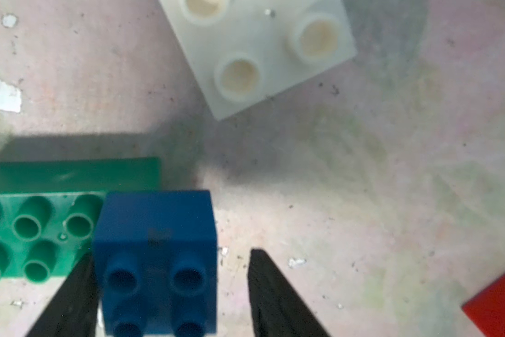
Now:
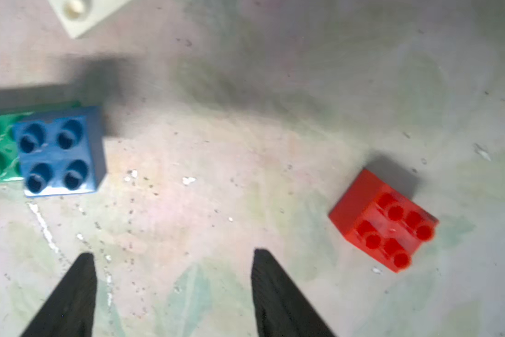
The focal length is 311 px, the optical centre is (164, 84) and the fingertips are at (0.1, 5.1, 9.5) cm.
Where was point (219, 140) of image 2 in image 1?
[348, 218]
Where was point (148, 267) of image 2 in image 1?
out of view
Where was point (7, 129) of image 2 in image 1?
[62, 216]
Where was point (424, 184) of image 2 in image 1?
out of view
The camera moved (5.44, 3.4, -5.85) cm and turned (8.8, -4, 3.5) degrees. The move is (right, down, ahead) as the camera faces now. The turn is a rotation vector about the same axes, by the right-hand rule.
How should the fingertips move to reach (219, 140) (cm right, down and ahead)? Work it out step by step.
In image 1: (348, 218)
Lens distortion: small
Without the rotation = (348, 218) rotated by (-8.8, 4, -3.5) degrees = (407, 273)
Shift in x = 407 − 219 = 188 px
Pixels from centre = 407 − 164 = 243 px
Depth = (focal length × move right − pixels from centre × move ahead) ÷ shift = (311 × 5.44 − 243 × (-5.85)) ÷ 188 = (1691.84 − (-1421.55)) ÷ 188 = 3113.39 ÷ 188 = 16.6 cm
Right of the camera ≈ 2.9 cm
Down from the camera ≈ 2.8 cm
From the fingertips = (right, down, depth) − fingertips = (2.9, 2.8, 16.6) − (0.1, 5.1, 9.5) = (2.8, -2.3, 7.1) cm
Between the fingers? no
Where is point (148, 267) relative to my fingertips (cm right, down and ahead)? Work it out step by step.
In image 1: out of view, so can't triangulate
Depth ≈ 18.0 cm
Right of the camera ≈ -1.0 cm
Down from the camera ≈ 9.9 cm
From the fingertips = (right, down, depth) − fingertips = (-1.0, 9.9, 18.0) − (0.1, 5.1, 9.5) = (-1.1, 4.8, 8.5) cm
Between the fingers? no
